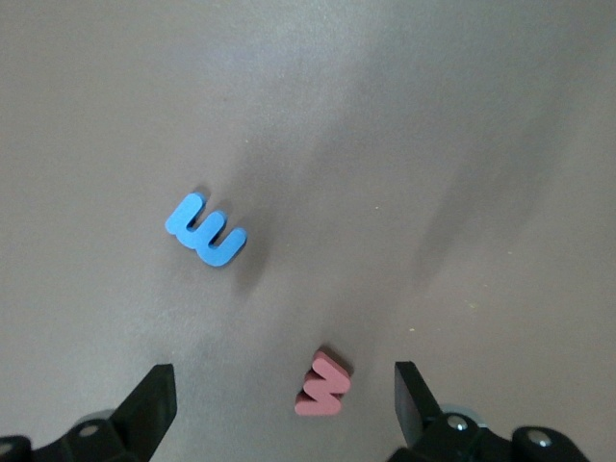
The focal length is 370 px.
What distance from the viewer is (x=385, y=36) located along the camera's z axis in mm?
179

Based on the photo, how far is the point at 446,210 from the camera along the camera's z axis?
19.5 centimetres

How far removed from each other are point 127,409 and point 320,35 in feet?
0.572

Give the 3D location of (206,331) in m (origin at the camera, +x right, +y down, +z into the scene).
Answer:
(-0.057, 0.054, 0.204)

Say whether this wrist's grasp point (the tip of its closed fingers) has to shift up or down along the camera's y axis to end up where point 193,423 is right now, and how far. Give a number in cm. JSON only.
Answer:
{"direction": "down", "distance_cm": 5.1}

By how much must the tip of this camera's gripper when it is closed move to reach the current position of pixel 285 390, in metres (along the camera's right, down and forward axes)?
(-0.003, 0.030, 0.048)

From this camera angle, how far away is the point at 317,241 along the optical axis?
0.644 feet

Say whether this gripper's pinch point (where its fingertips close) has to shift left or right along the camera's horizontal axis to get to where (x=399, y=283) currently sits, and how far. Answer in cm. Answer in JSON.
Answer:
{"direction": "right", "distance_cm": 5.9}

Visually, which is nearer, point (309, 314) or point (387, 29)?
point (387, 29)

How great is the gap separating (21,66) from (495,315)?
0.900 feet

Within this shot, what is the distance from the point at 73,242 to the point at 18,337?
6.5 cm

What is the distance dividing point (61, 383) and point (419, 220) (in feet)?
0.716

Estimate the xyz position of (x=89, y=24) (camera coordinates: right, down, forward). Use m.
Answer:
(-0.104, -0.099, 0.175)

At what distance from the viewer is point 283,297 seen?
20.2 centimetres

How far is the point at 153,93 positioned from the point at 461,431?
0.188m

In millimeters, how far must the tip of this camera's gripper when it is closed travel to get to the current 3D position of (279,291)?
47

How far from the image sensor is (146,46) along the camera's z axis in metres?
0.177

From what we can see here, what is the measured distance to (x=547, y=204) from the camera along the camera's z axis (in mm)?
196

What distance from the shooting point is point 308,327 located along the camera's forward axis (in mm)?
205

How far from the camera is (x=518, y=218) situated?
197 millimetres

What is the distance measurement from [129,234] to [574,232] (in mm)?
237

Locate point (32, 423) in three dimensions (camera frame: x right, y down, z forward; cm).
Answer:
(-16.0, 11.0, 21.3)

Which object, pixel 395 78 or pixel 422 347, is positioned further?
pixel 422 347

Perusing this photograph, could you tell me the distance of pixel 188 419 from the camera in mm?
214
